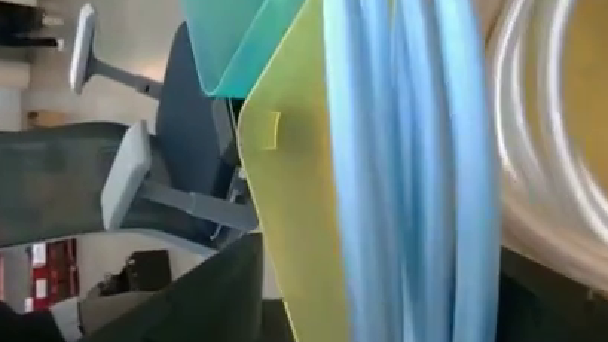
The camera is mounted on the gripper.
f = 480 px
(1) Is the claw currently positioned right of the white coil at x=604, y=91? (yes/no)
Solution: No
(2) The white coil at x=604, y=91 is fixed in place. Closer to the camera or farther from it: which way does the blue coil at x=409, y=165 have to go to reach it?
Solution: Farther
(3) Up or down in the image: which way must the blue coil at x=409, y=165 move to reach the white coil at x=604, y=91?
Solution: Up
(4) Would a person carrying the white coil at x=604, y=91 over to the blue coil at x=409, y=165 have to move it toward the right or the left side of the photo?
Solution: Left
